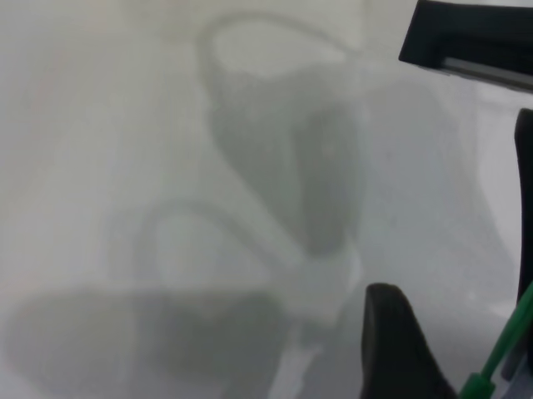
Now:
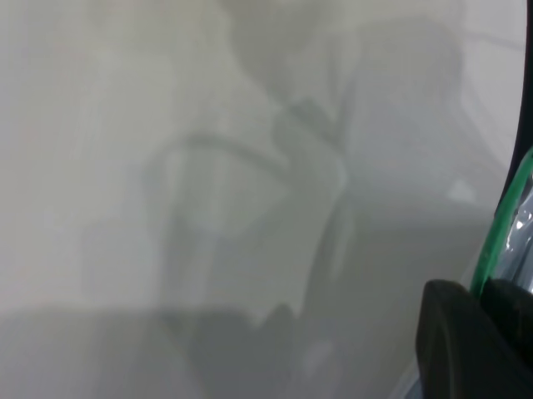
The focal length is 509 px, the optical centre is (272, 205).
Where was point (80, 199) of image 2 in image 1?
[26, 226]
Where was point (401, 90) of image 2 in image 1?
[377, 106]
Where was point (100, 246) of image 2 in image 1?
[45, 275]
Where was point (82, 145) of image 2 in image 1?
[31, 169]
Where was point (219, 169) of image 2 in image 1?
[177, 192]
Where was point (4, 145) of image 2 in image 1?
out of view
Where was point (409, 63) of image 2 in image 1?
[386, 78]
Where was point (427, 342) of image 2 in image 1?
on the gripper
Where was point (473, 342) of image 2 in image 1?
on the gripper
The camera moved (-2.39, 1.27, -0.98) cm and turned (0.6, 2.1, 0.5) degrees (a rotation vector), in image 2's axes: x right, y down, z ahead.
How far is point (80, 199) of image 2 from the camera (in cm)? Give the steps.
Same point in image 1: (26, 226)
Lens distortion: small
Corrected for the turn = (26, 226) rotated by (-0.6, -2.1, -0.5) degrees = (3, 234)
Disparity in x = 3 − 80 = -77 px
Pixels from centre = 3 − 272 = -269 px
Depth = (focal length × move right − pixels from centre × move ahead) / disparity = (509 × (-2.39) − (-269) × (-0.98)) / (-77) = (-1216.51 − 263.62) / (-77) = -1480.13 / (-77) = 19.2 cm
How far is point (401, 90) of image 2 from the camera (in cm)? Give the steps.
Same point in image 1: (377, 106)
Lens distortion: small
Corrected for the turn = (377, 106) rotated by (-0.6, -2.1, -0.5) degrees = (357, 111)
Disparity in x = 357 − 401 = -44 px
Pixels from centre = 357 − 272 = 85 px
Depth = (focal length × move right − pixels from centre × move ahead) / disparity = (509 × (-2.39) − 85 × (-0.98)) / (-44) = (-1216.51 − (-83.3)) / (-44) = -1133.21 / (-44) = 25.8 cm
